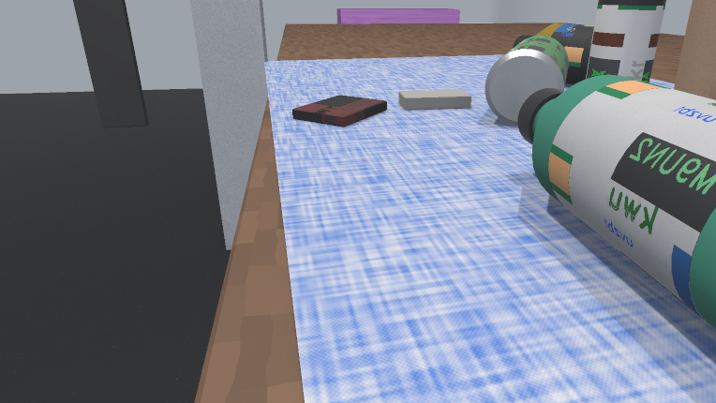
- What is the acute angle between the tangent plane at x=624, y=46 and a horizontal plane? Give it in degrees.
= 90
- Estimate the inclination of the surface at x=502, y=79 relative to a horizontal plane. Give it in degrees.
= 90
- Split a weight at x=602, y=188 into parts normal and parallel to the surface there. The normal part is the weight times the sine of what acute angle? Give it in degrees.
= 3
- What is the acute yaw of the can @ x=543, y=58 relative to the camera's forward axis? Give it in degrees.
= 25
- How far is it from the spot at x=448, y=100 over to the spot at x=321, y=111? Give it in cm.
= 10.6
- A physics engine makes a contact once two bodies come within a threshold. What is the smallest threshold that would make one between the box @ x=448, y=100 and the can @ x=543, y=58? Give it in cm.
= 2.0
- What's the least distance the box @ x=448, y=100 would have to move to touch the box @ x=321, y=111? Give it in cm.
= 1.4
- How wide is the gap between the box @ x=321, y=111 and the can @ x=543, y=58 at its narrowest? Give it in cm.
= 8.0
